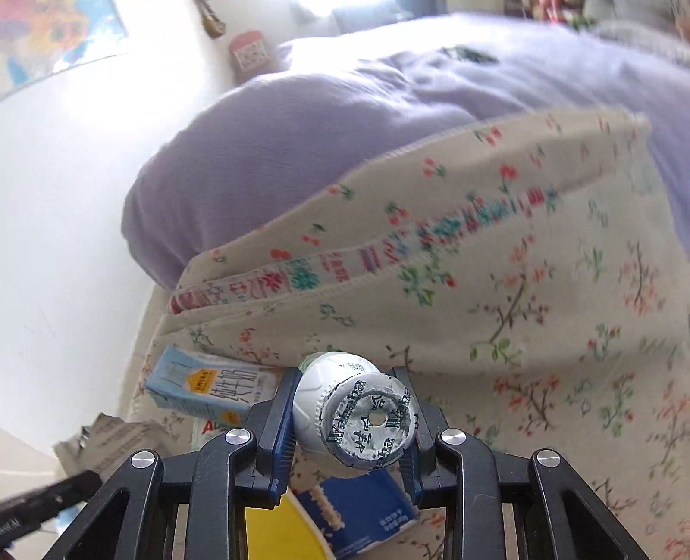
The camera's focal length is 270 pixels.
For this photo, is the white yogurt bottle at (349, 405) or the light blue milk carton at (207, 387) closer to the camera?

The white yogurt bottle, by the look of it.

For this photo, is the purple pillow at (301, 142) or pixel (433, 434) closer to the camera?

Pixel (433, 434), by the look of it.

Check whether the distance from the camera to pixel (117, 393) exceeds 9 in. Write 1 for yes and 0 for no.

1

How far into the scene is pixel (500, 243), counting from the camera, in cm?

Approximately 16.4 cm.

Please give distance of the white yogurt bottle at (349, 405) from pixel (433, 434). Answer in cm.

approx 2.6 cm

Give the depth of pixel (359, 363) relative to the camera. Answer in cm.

Roughly 9.8 cm.

